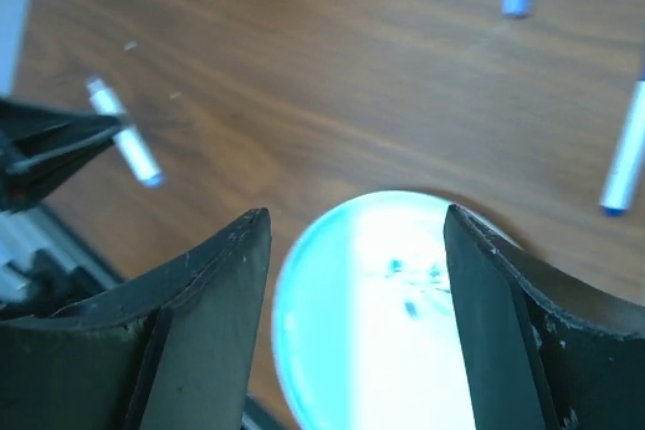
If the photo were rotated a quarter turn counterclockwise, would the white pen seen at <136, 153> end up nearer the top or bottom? Bottom.
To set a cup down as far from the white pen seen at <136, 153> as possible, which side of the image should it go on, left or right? Right.
